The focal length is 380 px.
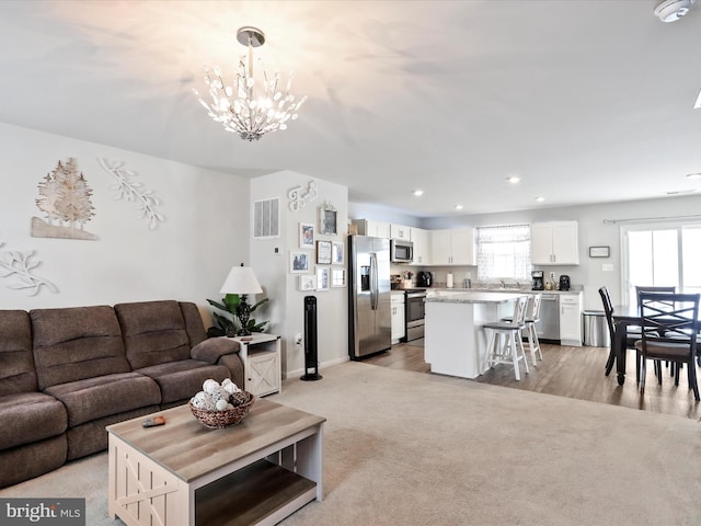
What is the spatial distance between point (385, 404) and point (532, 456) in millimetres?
1404

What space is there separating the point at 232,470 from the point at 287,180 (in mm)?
3513

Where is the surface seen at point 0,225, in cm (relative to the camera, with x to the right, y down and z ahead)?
(-286, -31, 310)

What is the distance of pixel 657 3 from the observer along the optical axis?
1714 mm

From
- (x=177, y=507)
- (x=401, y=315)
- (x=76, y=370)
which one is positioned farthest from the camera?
(x=401, y=315)

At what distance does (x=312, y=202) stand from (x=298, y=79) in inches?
102

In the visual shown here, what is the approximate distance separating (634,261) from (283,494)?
709 centimetres

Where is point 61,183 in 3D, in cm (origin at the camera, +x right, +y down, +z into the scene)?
(-260, -72, 342)

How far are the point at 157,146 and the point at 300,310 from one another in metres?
2.42

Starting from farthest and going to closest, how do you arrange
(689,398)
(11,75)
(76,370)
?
(689,398)
(76,370)
(11,75)

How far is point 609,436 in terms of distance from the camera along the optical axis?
2947mm

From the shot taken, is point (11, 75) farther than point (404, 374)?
No

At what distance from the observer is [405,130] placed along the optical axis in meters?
3.34

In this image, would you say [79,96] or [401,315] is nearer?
[79,96]

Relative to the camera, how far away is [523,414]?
343 cm

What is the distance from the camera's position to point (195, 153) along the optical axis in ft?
12.9

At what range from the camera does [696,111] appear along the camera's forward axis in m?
2.92

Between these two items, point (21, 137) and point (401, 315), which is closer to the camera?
point (21, 137)

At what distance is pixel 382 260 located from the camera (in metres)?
6.07

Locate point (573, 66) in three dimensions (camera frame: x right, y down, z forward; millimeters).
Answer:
(1344, -1186, 2289)

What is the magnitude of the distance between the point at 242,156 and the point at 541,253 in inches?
229

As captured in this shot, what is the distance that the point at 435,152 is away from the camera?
395cm

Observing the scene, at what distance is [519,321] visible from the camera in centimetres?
479
